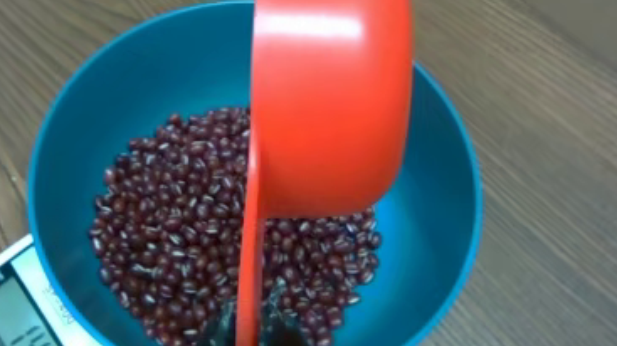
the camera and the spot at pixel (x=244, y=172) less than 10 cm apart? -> no
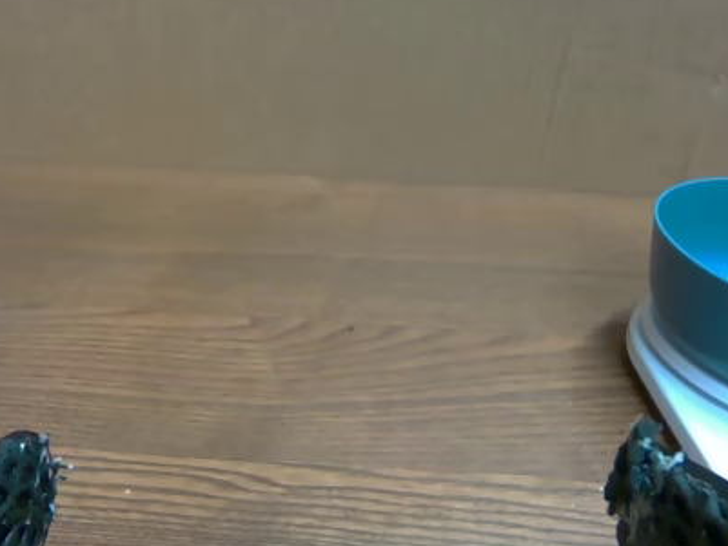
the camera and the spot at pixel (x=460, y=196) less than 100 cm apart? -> yes
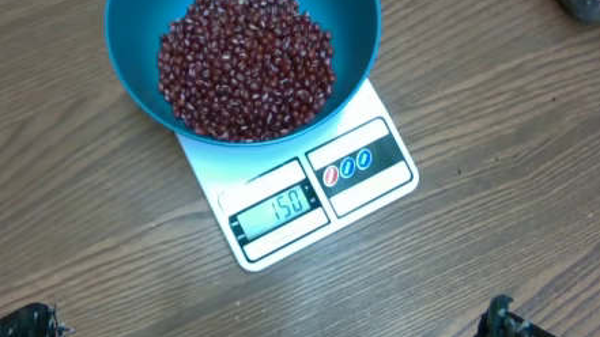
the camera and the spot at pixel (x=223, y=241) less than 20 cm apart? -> no
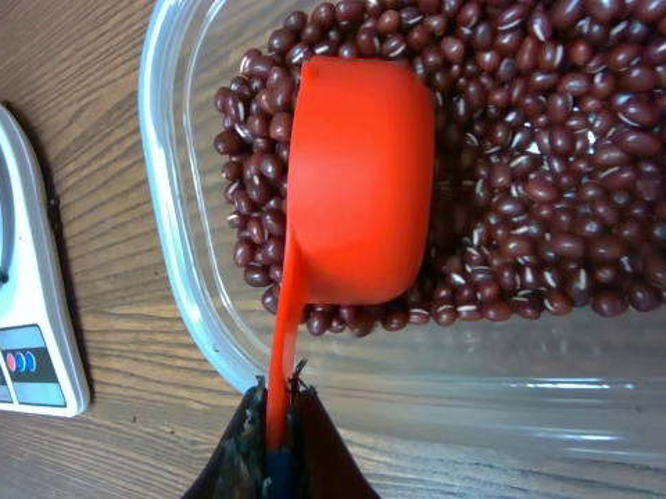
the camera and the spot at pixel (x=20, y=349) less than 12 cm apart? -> no
